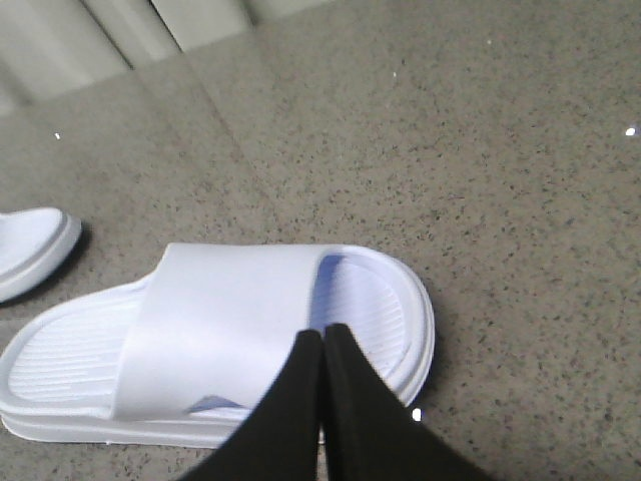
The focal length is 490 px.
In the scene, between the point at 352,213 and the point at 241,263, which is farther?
the point at 352,213

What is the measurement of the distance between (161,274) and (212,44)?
428 mm

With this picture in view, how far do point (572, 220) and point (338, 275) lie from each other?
117 mm

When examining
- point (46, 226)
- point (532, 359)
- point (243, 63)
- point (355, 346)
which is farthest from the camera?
point (243, 63)

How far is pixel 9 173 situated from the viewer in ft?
1.739

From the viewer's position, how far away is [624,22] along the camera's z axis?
0.329 m

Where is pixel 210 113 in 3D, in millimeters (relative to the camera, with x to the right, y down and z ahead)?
(-106, -109, 459)

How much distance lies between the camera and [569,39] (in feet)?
1.109

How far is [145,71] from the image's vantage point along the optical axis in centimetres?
60.2

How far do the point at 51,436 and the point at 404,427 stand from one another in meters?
0.249

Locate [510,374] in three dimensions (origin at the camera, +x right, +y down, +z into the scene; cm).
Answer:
(7.6, 5.9, 20.2)

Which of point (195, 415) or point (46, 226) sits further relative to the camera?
point (46, 226)

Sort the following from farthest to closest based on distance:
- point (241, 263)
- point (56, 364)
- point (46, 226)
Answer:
point (46, 226)
point (56, 364)
point (241, 263)

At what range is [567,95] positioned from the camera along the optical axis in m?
0.301

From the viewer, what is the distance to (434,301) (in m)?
0.238

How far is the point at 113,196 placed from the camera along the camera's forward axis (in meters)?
0.415

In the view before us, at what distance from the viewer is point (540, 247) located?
0.777 ft

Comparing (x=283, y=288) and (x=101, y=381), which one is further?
(x=101, y=381)

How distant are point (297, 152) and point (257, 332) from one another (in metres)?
0.189

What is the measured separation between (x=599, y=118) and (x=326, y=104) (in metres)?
0.197

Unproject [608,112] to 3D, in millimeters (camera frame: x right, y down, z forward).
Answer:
(160, -66, 279)

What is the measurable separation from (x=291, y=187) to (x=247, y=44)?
10.90 inches

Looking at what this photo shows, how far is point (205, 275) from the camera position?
22.9 cm
